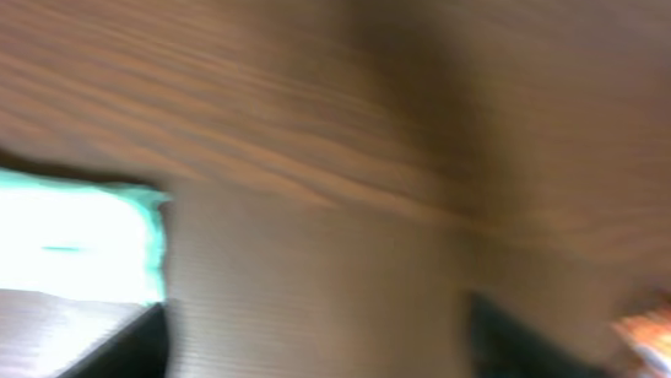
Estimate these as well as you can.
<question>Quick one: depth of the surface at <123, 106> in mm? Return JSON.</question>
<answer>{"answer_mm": 269}</answer>
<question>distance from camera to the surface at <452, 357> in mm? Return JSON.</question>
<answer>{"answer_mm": 358}</answer>
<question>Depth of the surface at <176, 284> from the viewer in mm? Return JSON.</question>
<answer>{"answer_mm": 284}</answer>
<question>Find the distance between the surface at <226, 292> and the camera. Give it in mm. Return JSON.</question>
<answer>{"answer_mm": 296}</answer>
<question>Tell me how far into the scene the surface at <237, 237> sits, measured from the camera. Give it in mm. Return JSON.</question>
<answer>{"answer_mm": 297}</answer>
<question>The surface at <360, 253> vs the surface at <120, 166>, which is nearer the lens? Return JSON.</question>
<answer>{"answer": "surface at <120, 166>"}</answer>
